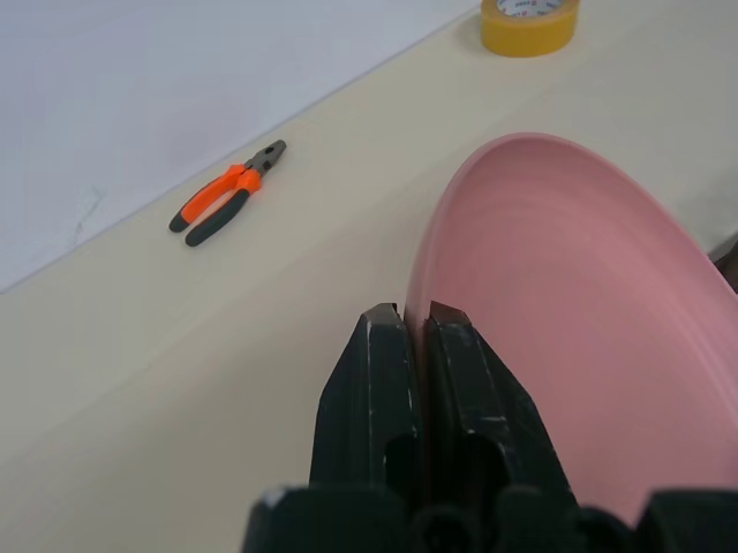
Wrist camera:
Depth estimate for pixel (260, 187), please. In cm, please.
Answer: It's roughly 45.6 cm from the lens.
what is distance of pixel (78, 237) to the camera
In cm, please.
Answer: 47.2 cm.
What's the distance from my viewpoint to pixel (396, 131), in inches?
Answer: Estimated at 18.4 in.
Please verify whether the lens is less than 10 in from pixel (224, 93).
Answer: no
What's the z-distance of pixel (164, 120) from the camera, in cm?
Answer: 45.0 cm.
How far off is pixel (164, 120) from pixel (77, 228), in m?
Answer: I'd say 0.145 m.
